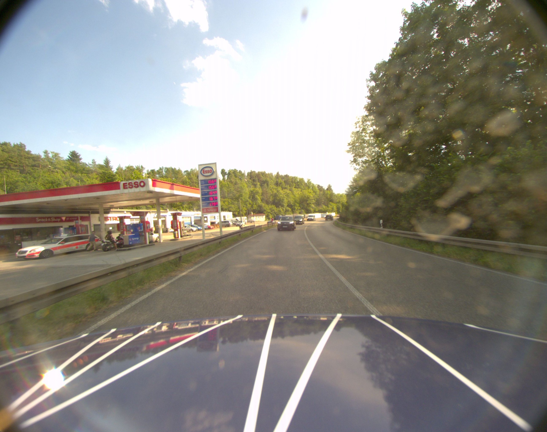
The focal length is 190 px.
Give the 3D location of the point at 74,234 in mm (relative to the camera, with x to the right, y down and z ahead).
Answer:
(-19019, 1509, 18287)

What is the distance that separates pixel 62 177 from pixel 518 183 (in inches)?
4470

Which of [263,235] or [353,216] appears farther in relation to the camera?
[353,216]

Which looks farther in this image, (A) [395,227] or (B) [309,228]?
(B) [309,228]

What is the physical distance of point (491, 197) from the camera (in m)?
7.17

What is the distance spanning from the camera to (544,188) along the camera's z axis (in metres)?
5.94

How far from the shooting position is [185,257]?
6728 millimetres

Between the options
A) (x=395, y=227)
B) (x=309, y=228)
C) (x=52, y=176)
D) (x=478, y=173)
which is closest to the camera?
(x=478, y=173)

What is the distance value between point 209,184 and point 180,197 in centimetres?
637

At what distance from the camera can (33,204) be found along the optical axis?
17.7m

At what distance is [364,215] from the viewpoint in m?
21.5

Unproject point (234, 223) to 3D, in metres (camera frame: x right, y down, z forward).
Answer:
(-12.10, 1.55, 58.49)

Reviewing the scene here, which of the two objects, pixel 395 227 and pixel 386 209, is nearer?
pixel 395 227

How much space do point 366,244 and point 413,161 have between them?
10.1m

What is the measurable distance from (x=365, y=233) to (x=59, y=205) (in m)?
29.8

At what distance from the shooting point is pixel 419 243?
918cm

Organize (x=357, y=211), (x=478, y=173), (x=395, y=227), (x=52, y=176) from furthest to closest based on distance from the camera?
(x=52, y=176), (x=357, y=211), (x=395, y=227), (x=478, y=173)

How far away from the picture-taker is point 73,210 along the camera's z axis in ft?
73.4

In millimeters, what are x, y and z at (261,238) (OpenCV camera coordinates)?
(-975, 1561, 14407)

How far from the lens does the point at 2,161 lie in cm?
6831

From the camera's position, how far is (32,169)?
7180 centimetres

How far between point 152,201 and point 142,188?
9.52 meters

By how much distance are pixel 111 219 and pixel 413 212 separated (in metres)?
34.5
